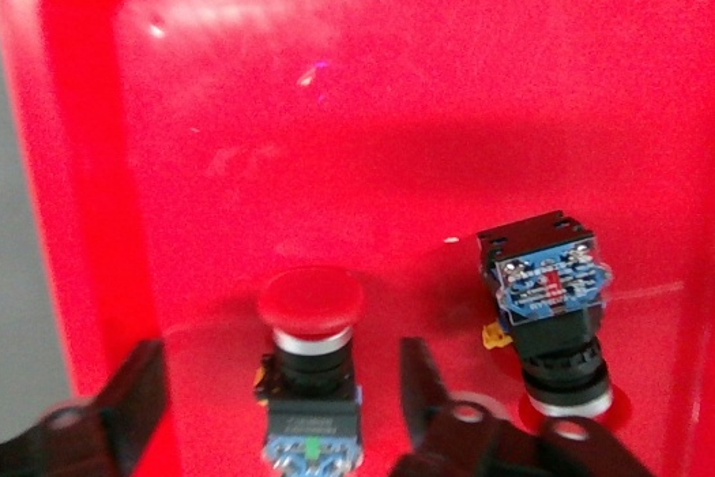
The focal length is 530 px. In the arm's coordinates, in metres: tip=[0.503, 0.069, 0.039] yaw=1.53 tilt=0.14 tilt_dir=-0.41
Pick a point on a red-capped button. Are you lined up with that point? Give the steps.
Red-capped button: at (309, 303)
Where the gripper would land: (288, 351)
Gap right in the picture ≈ 0.007 m
Gap up in the picture ≈ 0.012 m
Picture right, in the arm's axes = (cos(yaw), sin(yaw)) = (cos(1.53), sin(1.53)) = (0.041, 0.999)
Picture up, in the arm's axes = (-sin(yaw), cos(yaw)) = (-0.999, 0.041)
Move = gap right * picture right + gap up * picture up = 0.007 * (0.041, 0.999) + 0.012 * (-0.999, 0.041) = (-0.012, 0.007) m
Target = tip + move = (0.503, 0.069) + (-0.012, 0.007) = (0.491, 0.076) m
Length of the move = sqrt((-0.012)^2 + 0.007^2) = 0.014 m
Lined up (within 0.02 m)? 0.014 < 0.02, so yes
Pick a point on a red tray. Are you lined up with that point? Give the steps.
Red tray: at (356, 67)
Where the gripper would land: (288, 351)
Gap right in the picture ≈ 0.024 m
Gap up in the picture ≈ 0.095 m
Picture right, in the arm's axes = (cos(yaw), sin(yaw)) = (cos(1.53), sin(1.53)) = (0.041, 0.999)
Picture up, in the arm's axes = (-sin(yaw), cos(yaw)) = (-0.999, 0.041)
Move = gap right * picture right + gap up * picture up = 0.024 * (0.041, 0.999) + 0.095 * (-0.999, 0.041) = (-0.094, 0.028) m
Target = tip + move = (0.503, 0.069) + (-0.094, 0.028) = (0.409, 0.097) m
Length of the move = sqrt((-0.094)^2 + 0.028^2) = 0.098 m
Lined up (within 0.02 m)? 0.098 >= 0.02, so no
